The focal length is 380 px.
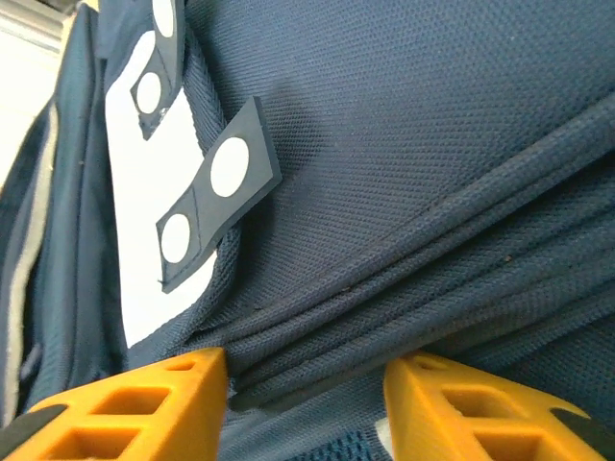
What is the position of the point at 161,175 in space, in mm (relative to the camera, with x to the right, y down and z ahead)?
(-48, -18, 128)

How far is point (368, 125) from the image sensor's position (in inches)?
2.95

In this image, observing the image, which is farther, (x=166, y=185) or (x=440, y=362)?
(x=166, y=185)

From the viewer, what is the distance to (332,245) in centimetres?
7.7

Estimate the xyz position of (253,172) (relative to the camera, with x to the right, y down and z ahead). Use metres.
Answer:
(-0.011, -0.012, 0.081)

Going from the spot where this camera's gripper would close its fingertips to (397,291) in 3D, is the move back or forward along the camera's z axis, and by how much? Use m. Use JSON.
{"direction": "back", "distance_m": 0.024}

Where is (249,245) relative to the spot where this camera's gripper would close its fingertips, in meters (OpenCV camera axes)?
(-0.015, -0.030, 0.000)

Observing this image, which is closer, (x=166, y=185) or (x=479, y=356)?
(x=479, y=356)

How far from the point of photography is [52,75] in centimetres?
52.3

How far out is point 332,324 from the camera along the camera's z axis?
76mm

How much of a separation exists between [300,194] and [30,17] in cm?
61.5

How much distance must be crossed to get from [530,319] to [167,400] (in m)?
0.07

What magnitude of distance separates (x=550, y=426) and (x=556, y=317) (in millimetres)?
18

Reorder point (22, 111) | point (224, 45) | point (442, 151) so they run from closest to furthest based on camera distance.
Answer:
1. point (442, 151)
2. point (224, 45)
3. point (22, 111)

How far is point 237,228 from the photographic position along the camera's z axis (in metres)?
0.09

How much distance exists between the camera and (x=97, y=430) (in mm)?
59

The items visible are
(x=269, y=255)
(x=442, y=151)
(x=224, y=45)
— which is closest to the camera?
(x=442, y=151)

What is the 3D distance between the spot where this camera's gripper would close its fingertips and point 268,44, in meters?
0.08

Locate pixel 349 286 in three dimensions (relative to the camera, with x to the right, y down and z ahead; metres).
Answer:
(0.008, 0.011, 0.071)

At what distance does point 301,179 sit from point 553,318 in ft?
0.18

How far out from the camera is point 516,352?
0.07 m

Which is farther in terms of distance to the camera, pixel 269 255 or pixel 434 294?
pixel 269 255

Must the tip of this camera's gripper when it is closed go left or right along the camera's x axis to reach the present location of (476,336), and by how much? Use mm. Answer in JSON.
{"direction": "right", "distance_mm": 31}

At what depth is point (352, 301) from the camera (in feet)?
0.23

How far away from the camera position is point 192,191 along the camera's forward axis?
0.329 ft

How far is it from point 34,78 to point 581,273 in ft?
2.12
